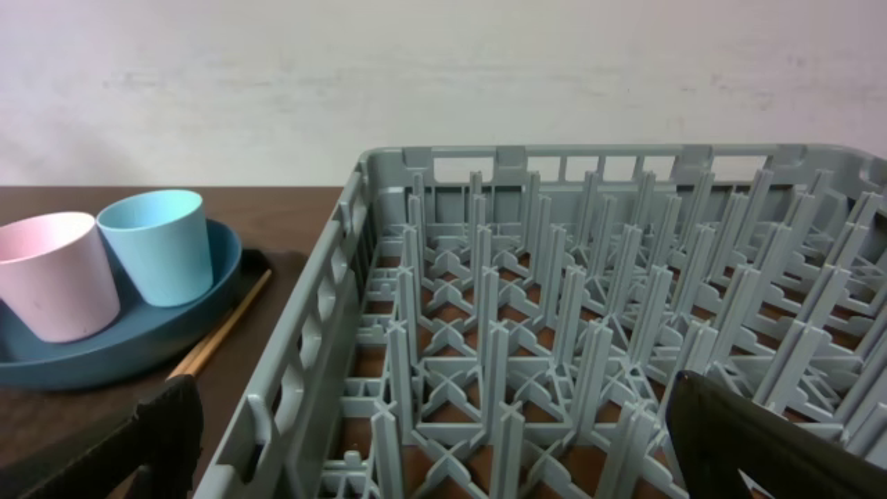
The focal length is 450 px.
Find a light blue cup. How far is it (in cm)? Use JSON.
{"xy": [171, 228], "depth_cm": 34.0}
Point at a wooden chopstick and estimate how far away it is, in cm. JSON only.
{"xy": [204, 348], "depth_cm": 33.5}
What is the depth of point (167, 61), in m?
0.550
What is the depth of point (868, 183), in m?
0.402
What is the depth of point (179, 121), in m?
0.587
